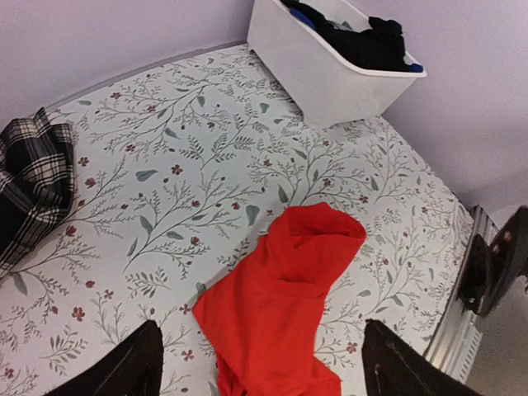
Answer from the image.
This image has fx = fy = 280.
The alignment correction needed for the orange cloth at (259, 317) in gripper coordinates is 0.3 centimeters left and 14.8 centimeters down.
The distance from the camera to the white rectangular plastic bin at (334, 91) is 42.0 centimeters.
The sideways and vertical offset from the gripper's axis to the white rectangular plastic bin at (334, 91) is 11.5 centimeters right and 5.6 centimeters up.
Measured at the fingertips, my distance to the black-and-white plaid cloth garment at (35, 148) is 36.9 centimeters.
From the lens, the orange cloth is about 27.7 centimeters away.
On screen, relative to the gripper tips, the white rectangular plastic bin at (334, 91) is higher.
